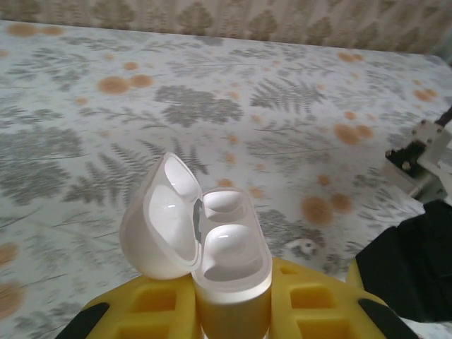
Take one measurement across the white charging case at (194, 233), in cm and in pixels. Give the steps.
Real span ~ 3.8 cm
Endpoints: (132, 200), (271, 274)
Span in the image = sqrt((271 - 132)**2 + (274 - 200)**2) = 157 px
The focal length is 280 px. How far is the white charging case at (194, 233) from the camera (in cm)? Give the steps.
Depth = focal length * real span / span in the image = 280 * 3.8 / 157 = 6.8 cm
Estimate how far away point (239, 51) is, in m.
0.527
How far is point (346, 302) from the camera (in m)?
0.061
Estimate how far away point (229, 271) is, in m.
0.070
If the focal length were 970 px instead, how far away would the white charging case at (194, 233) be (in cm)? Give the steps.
Depth = focal length * real span / span in the image = 970 * 3.8 / 157 = 23.5 cm
